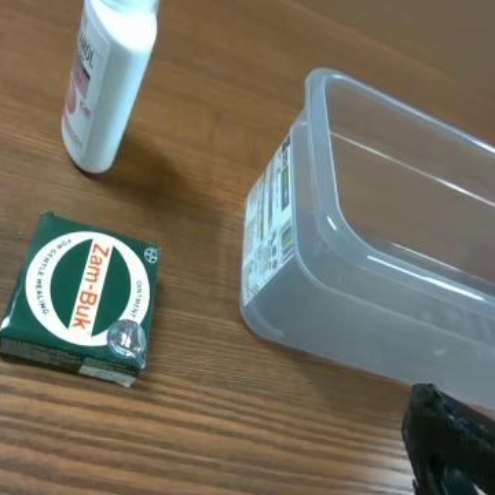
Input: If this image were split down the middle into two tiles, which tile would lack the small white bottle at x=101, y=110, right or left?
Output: Right
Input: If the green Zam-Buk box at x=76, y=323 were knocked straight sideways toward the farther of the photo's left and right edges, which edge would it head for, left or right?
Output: Right
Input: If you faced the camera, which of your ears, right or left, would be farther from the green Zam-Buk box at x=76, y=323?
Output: Left
